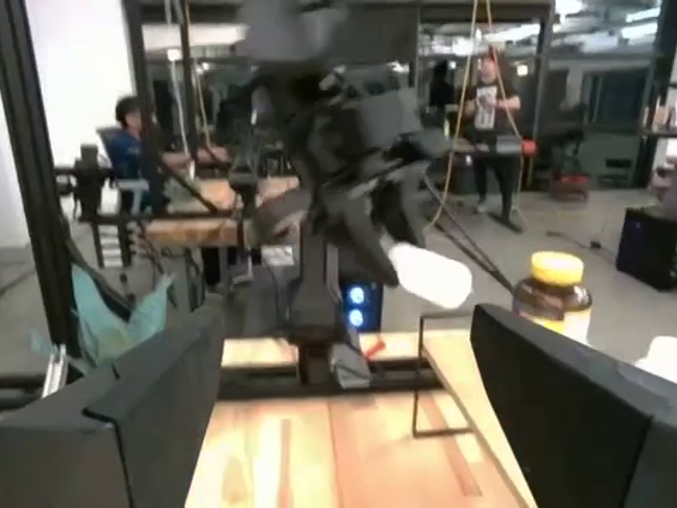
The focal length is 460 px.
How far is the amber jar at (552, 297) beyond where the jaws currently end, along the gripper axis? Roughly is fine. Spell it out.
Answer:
Three hundred thirteen millimetres
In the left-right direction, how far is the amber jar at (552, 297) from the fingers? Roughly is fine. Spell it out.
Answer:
Right by two hundred twenty-four millimetres
